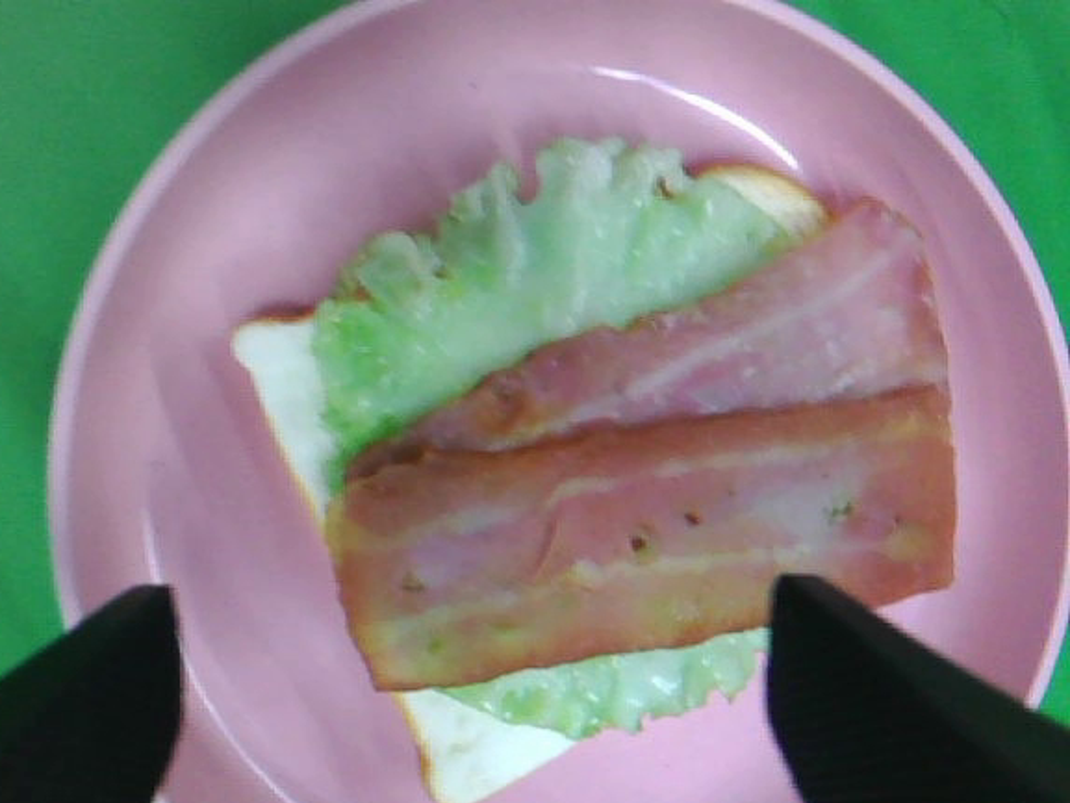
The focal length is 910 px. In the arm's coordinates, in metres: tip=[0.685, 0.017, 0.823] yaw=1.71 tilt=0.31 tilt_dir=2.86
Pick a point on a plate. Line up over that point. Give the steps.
Plate: pixel (351, 130)
Where the gripper would land: (428, 543)
Gap right in the picture: about -0.015 m
Gap up in the picture: about 0.081 m
Picture right, in the arm's axes = (cos(yaw), sin(yaw)) = (cos(1.71), sin(1.71)) = (-0.139, 0.990)
Picture up, in the arm's axes = (-sin(yaw), cos(yaw)) = (-0.990, -0.139)
Move = gap right * picture right + gap up * picture up = -0.015 * (-0.139, 0.990) + 0.081 * (-0.990, -0.139) = (-0.078, -0.026) m
Goal = tip + move = (0.685, 0.017) + (-0.078, -0.026) = (0.607, -0.009) m
Distance to move = sqrt((-0.078)^2 + (-0.026)^2) = 0.082 m
Lined up before the move (within 0.02 m)? 0.082 >= 0.02, so no
